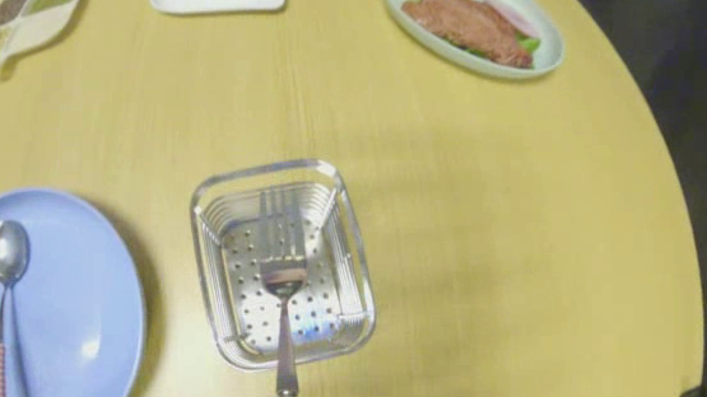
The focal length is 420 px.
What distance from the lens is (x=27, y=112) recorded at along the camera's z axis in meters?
0.299

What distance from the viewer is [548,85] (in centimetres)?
39.3

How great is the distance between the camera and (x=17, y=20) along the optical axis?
321 mm

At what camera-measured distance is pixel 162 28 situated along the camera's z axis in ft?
1.158

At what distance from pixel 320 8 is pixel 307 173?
27.9 cm

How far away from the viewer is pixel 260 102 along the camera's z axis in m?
0.331

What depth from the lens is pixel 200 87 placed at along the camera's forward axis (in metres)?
0.330

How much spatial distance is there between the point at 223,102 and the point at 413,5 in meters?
0.218

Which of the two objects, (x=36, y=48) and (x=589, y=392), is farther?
(x=36, y=48)

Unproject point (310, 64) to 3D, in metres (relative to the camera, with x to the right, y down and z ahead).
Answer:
(-0.034, -0.139, 0.354)

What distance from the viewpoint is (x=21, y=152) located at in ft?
0.929

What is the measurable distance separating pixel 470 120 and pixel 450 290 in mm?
171

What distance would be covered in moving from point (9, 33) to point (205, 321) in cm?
43.1

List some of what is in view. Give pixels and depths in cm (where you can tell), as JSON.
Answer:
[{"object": "square wire-mesh cutlery holder", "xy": [223, 314]}, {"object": "round pale-wood bench", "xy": [491, 225], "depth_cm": 31.6}, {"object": "steel fork", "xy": [284, 314]}, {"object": "round blue plate", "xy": [83, 314], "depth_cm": 23.7}]

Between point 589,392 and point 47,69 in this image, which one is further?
point 47,69

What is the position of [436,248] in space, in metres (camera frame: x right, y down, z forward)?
(0.061, 0.040, 0.300)

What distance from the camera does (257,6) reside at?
0.369 m

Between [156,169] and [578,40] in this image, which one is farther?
[578,40]
